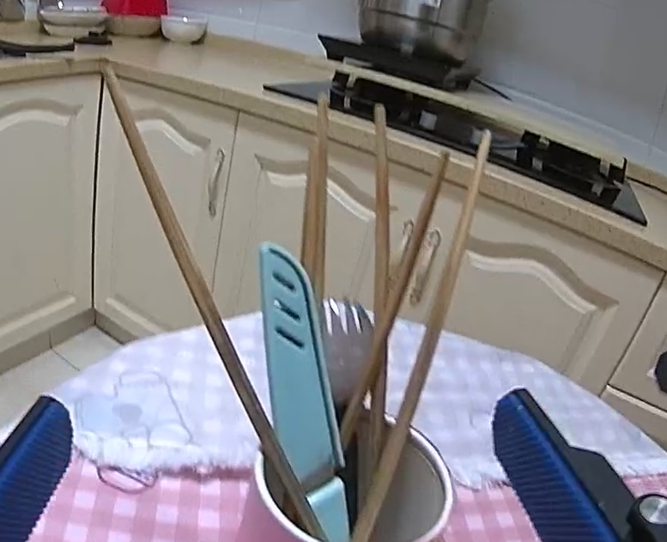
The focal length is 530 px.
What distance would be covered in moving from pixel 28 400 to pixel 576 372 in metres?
1.21

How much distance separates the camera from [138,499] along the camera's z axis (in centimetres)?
27.4

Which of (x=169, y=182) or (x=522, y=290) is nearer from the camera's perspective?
(x=522, y=290)

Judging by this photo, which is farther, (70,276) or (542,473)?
(70,276)

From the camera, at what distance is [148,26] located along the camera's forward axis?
1.51 meters

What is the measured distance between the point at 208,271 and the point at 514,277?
656mm

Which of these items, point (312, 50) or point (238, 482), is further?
point (312, 50)

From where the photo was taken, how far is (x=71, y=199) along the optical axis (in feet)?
3.89

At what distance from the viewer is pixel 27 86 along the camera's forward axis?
93.0 cm

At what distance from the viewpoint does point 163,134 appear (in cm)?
108.0

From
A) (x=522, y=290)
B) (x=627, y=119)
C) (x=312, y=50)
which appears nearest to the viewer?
(x=522, y=290)

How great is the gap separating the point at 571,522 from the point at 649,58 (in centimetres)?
137.2

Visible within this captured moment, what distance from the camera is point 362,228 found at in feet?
3.10

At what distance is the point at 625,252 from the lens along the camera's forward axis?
2.436 feet

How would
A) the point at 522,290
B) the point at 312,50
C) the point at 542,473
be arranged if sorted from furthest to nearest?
the point at 312,50, the point at 522,290, the point at 542,473

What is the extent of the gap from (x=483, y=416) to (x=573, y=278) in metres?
0.48

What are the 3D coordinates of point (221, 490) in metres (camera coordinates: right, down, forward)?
(-0.065, 0.134, 0.297)

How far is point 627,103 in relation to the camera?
3.750ft

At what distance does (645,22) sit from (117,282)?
154.0 cm

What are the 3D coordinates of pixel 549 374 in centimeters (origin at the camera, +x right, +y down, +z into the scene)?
(21.5, 10.2, 48.6)

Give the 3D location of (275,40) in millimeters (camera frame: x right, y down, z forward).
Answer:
(-170, -709, 1517)

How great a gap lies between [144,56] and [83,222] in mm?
458

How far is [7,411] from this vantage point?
42.14 inches
